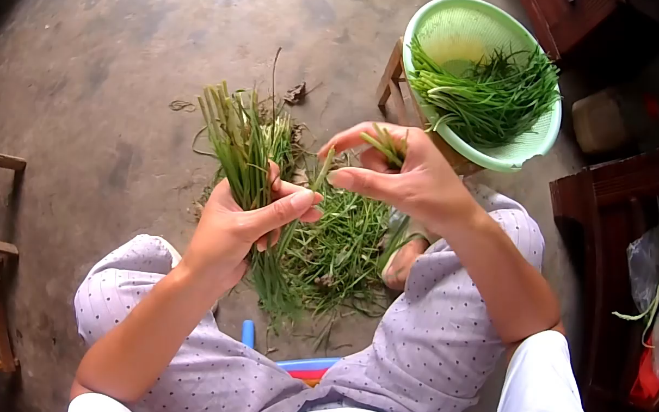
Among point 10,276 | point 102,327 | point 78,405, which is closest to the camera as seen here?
point 78,405

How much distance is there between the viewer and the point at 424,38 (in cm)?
55.3

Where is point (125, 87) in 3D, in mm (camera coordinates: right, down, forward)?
(-599, -350, 818)

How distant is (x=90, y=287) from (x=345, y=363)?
411 millimetres

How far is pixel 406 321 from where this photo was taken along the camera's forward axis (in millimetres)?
507

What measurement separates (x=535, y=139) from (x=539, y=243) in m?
0.238

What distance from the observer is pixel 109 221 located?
0.764 metres

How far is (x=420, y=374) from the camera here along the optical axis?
42.4 cm

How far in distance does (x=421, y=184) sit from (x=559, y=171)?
3.327 feet

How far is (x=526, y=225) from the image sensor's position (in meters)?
0.387

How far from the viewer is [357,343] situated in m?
0.828

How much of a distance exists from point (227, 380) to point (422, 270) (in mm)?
329

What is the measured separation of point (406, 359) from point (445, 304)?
9.9 centimetres

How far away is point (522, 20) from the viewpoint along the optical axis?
0.950 m

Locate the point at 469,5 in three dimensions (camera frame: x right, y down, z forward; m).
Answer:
(0.286, -0.361, 0.514)

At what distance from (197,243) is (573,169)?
126.3 cm

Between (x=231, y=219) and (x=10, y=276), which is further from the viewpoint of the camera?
(x=10, y=276)

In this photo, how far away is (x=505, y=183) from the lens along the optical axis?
3.033 feet

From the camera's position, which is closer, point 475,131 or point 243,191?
point 243,191

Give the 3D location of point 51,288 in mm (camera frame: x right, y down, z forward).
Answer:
(-820, 282, 737)

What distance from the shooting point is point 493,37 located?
0.563 metres

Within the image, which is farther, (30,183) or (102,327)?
(30,183)

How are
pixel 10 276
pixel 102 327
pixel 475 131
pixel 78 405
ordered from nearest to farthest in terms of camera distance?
1. pixel 78 405
2. pixel 102 327
3. pixel 475 131
4. pixel 10 276
